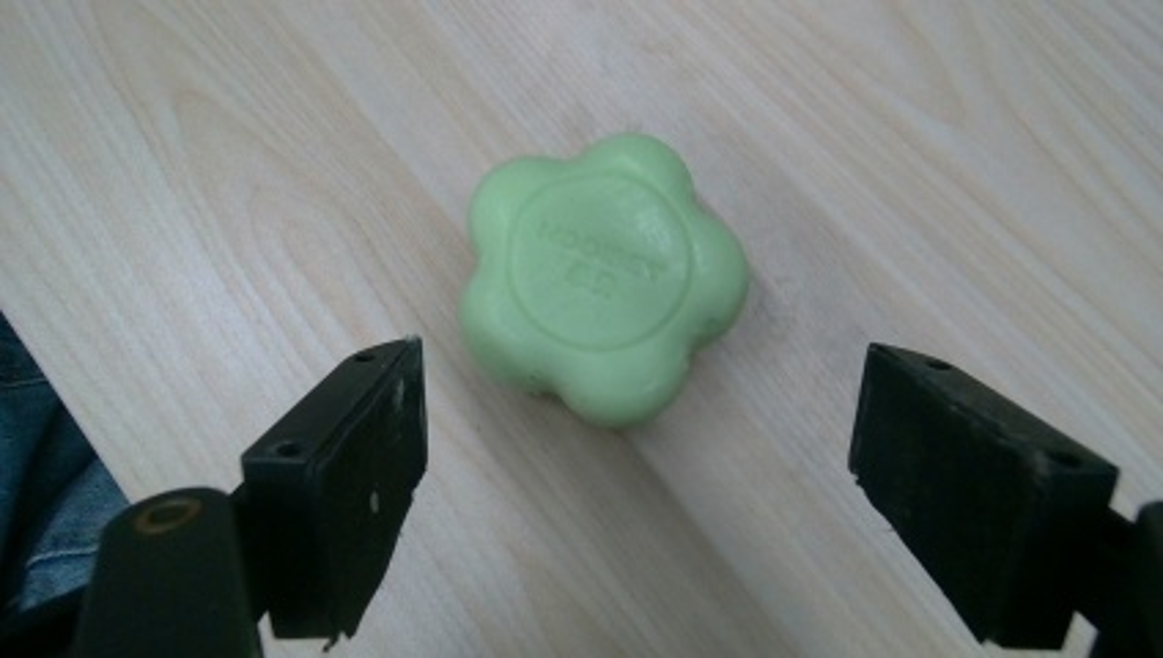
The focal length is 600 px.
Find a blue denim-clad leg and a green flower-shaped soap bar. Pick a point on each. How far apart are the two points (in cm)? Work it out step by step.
Blue denim-clad leg: pixel (61, 500), depth ≈ 26.1 cm
Green flower-shaped soap bar: pixel (607, 286), depth ≈ 12.3 cm
Gap in the image plane ≈ 24.9 cm
Depth gap = 26.1 − 12.3 = 13.8 cm
Straight-line distance = √(gap in the image plane² + depth gap²) = √(24.9² + 13.8²) = 28.5 cm
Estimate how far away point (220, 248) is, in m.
0.16
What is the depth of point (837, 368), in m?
0.16
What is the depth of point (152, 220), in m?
0.16
